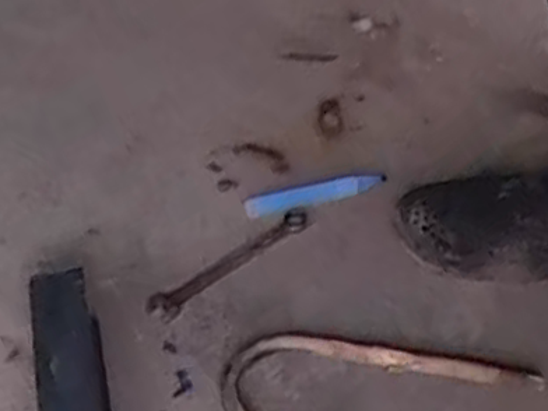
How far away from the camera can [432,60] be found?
1008 mm

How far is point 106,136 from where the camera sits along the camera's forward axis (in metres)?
0.85

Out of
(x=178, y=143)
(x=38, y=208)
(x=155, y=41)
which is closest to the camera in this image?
(x=38, y=208)

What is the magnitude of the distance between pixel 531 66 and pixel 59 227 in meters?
0.54

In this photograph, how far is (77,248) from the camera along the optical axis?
0.73 metres

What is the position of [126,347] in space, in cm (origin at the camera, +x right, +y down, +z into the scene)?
(-11.1, 10.7, 65.7)

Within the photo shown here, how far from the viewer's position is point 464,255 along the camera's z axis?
72.0 centimetres

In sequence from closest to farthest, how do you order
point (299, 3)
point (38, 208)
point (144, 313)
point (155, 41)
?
1. point (144, 313)
2. point (38, 208)
3. point (155, 41)
4. point (299, 3)

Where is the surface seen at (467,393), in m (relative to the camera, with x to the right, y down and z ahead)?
(0.140, 0.137, 0.645)

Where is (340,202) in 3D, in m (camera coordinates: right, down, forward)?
(0.059, -0.003, 0.800)

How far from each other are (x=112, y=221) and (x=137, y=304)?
10.1 centimetres

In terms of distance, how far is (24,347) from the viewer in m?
0.65

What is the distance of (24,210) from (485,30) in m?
0.57

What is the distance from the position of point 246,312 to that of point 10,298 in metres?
0.19

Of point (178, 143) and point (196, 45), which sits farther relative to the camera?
point (196, 45)

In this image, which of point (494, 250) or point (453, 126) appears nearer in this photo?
point (494, 250)

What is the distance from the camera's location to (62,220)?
0.76 metres

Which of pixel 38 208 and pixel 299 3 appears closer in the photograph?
pixel 38 208

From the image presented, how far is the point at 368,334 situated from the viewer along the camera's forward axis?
0.69 metres

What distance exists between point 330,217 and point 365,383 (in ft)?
0.60

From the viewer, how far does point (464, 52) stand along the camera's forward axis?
3.329 ft

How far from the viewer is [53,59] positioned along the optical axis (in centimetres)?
90.9

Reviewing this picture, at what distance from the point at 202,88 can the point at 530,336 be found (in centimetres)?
41.9
